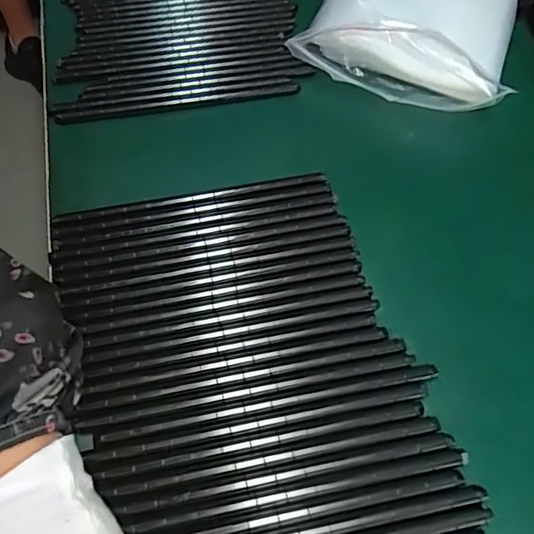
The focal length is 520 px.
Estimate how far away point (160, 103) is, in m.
0.38
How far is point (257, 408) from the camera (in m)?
0.26
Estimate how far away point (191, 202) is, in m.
0.32
